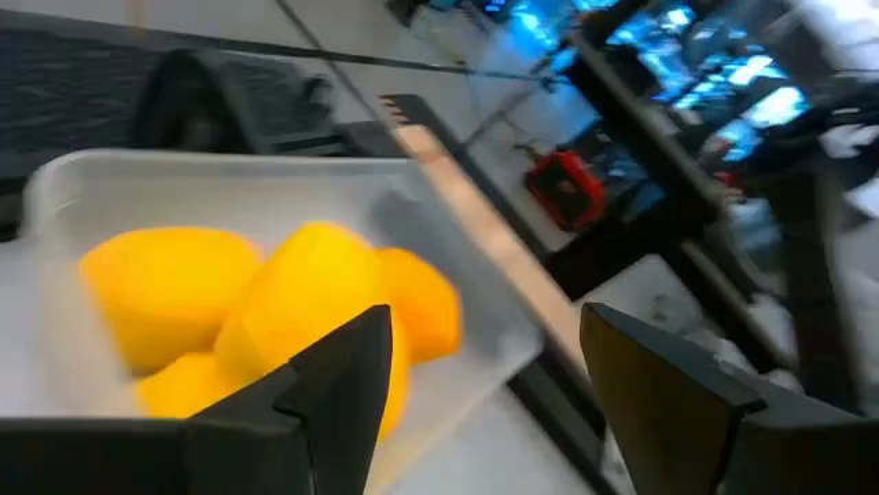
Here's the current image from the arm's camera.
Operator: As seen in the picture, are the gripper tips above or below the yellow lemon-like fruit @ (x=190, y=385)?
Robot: above
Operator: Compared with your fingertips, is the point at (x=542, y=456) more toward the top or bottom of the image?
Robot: bottom
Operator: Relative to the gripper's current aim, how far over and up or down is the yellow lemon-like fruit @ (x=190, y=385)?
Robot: left: 8.5 centimeters / down: 2.6 centimeters
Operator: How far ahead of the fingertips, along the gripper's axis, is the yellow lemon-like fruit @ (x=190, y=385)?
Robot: 1.3 centimeters
